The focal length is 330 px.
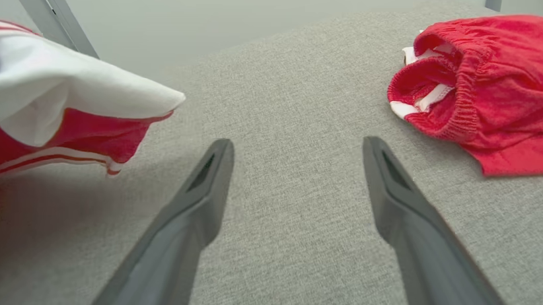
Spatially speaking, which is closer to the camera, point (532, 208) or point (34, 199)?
point (532, 208)

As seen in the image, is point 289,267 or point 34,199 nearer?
point 289,267

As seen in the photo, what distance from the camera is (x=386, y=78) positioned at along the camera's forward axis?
28.4cm

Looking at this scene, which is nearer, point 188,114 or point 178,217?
point 178,217

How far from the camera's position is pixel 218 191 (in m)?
0.091

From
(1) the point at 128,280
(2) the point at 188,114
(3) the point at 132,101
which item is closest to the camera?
(1) the point at 128,280

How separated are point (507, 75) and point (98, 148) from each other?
26.0cm

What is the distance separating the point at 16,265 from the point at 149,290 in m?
0.216

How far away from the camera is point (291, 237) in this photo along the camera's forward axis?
0.639ft

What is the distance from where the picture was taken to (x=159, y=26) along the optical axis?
25.81 inches

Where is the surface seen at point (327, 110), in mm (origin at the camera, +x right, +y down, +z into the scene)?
(46, -35, 267)

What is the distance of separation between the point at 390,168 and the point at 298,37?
338 mm

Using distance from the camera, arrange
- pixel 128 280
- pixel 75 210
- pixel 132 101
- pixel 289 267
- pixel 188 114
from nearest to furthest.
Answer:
pixel 128 280, pixel 132 101, pixel 289 267, pixel 75 210, pixel 188 114

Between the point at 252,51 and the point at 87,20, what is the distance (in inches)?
16.91

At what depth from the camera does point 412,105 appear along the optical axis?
23.7 cm

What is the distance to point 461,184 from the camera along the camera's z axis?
0.196 meters

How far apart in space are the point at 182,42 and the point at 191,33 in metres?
0.027

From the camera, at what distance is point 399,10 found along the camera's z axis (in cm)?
40.5

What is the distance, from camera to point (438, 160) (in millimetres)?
211

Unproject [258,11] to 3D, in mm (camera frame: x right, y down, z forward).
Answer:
(-28, -302, 674)

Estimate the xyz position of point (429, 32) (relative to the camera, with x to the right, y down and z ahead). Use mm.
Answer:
(115, -87, 226)

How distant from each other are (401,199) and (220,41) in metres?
0.685

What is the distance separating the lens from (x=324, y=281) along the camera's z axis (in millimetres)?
176
